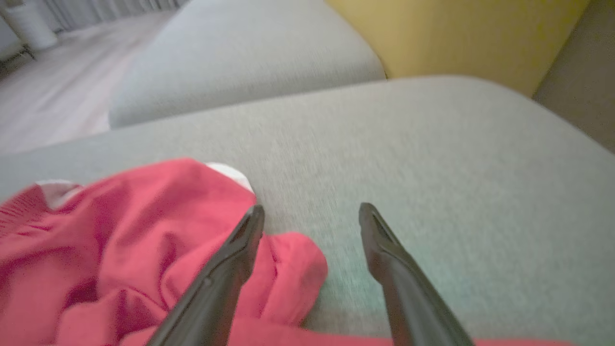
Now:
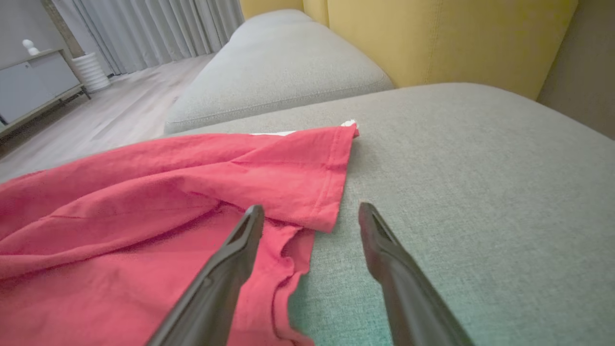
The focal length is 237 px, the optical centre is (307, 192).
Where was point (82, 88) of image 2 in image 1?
[25, 46]
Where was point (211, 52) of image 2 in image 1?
[176, 5]
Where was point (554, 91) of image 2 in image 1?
[554, 88]
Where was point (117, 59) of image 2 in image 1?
[65, 11]
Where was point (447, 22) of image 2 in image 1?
[453, 1]
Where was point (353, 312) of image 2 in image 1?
out of view
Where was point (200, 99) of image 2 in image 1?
[151, 77]
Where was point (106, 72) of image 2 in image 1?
[53, 27]
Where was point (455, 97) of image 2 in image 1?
[462, 104]
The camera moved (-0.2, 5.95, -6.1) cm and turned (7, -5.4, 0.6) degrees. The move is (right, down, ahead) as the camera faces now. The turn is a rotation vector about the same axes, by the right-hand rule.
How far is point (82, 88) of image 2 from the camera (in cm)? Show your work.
Same point in image 1: (25, 46)
Lens distortion: too large to triangulate
Depth by eye ≈ 225.2 cm
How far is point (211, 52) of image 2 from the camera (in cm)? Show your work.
Same point in image 1: (176, 5)
Lens distortion: too large to triangulate
Depth by eye ≈ 307.8 cm
